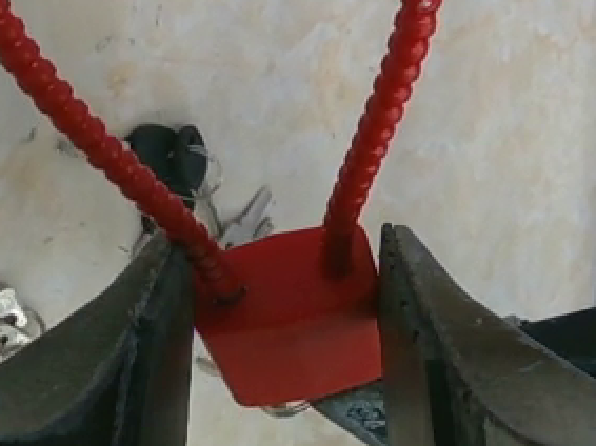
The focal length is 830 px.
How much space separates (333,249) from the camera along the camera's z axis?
5.52 inches

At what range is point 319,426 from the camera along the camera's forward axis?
1.418 feet

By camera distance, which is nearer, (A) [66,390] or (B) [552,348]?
(A) [66,390]

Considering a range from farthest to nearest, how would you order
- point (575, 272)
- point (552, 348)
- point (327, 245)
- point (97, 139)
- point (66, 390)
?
point (575, 272) → point (552, 348) → point (327, 245) → point (97, 139) → point (66, 390)

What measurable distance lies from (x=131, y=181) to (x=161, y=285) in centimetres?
1.6

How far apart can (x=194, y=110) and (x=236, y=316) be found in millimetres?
199

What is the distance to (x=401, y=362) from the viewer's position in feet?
0.371

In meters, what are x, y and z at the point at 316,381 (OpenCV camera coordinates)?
(0.003, 0.029, 0.158)

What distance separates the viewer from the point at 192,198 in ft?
1.076

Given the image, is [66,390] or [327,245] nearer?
[66,390]

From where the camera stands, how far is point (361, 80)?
411 mm

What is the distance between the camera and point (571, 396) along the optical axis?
76 mm

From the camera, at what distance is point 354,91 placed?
1.344ft

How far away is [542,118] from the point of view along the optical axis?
0.585m

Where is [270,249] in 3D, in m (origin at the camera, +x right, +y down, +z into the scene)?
(-0.005, 0.004, 0.148)

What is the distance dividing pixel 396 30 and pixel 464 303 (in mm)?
36

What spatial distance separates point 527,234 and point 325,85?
264 millimetres

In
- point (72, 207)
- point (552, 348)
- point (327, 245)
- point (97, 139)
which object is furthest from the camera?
point (72, 207)

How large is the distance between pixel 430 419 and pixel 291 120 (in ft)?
0.965

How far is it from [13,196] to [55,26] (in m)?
0.059

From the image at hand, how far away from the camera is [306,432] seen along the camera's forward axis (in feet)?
1.388

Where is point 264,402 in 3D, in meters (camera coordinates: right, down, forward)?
(-0.006, 0.034, 0.161)

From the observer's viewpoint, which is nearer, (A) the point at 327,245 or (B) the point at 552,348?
(A) the point at 327,245
